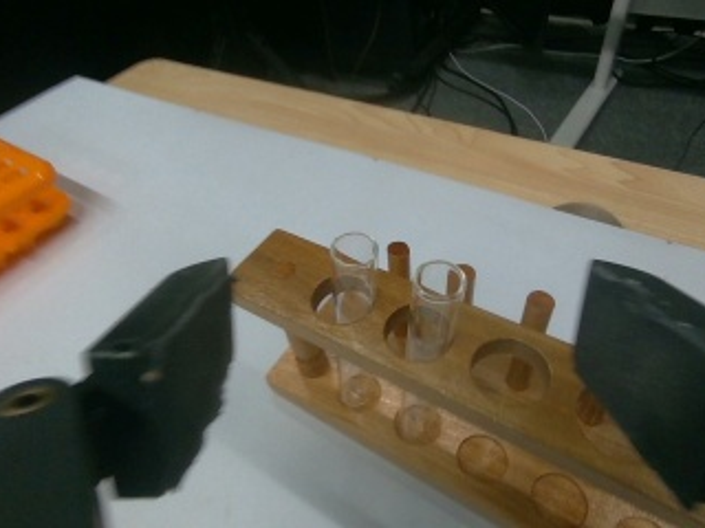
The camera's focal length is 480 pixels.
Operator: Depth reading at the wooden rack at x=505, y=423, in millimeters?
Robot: ~131 mm
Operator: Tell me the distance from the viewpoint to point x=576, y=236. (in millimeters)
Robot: ~286 mm
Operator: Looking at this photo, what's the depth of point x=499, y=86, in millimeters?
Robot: ~1622 mm
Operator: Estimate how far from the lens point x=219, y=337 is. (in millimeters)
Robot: ~84 mm
